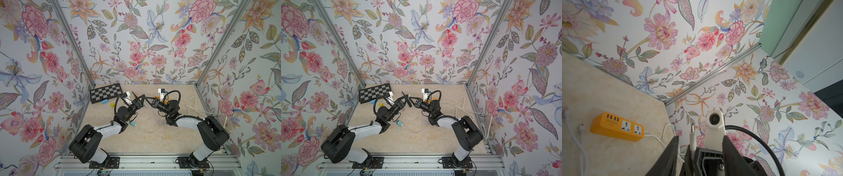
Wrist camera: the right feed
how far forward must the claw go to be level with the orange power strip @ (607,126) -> 14.0 cm
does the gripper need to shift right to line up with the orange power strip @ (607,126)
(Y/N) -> N
